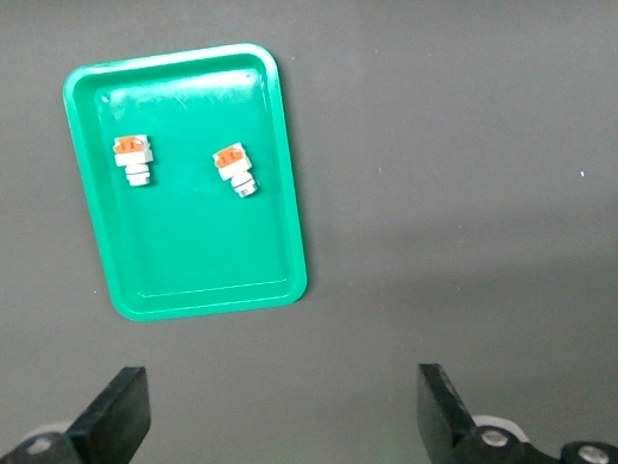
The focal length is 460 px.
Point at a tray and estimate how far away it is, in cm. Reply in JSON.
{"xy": [187, 246], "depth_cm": 62.3}
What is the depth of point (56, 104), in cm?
58.5
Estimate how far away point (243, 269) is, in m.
0.627
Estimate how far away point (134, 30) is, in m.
0.564
